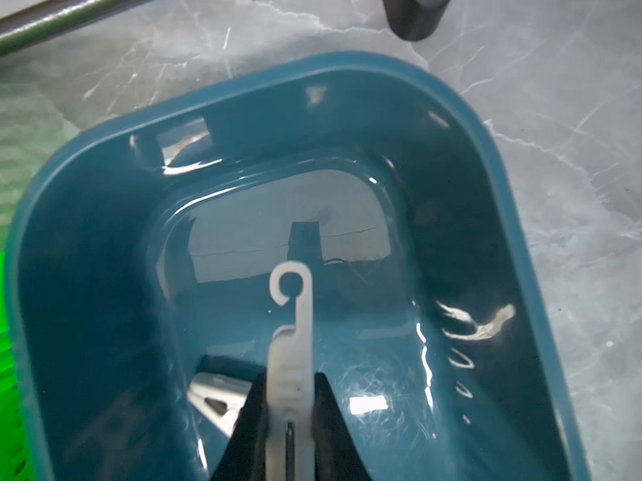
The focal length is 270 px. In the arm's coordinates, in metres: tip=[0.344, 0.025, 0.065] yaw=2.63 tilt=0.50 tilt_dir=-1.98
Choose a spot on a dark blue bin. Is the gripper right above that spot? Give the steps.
Dark blue bin: pixel (89, 257)
Spot straight below the gripper: (293, 388)
Error right in the image ≈ -0.086 m
Error up in the image ≈ 0.041 m
Image right, in the arm's axes = (cos(yaw), sin(yaw)) = (cos(2.63), sin(2.63)) = (-0.872, 0.490)
Image up, in the arm's axes = (-sin(yaw), cos(yaw)) = (-0.490, -0.872)
Move = error right × image right + error up × image up = -0.086 × (-0.872, 0.490) + 0.041 × (-0.490, -0.872) = (0.055, -0.078) m
Target = tip + move = (0.344, 0.025) + (0.055, -0.078) = (0.399, -0.053) m
Length of the move = √(0.055² + (-0.078)²) = 0.095 m
Lined up (within 0.02 m)? 0.095 ≥ 0.02, so no
